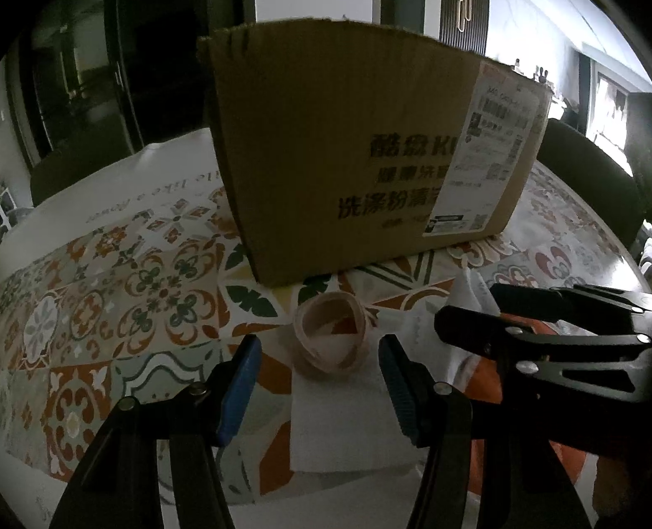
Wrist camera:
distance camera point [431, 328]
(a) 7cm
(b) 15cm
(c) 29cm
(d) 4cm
b

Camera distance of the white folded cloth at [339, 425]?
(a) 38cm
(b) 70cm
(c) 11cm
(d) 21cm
c

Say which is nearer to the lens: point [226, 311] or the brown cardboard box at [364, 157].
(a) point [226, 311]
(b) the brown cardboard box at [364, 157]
b

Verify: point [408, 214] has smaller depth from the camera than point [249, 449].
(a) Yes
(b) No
b

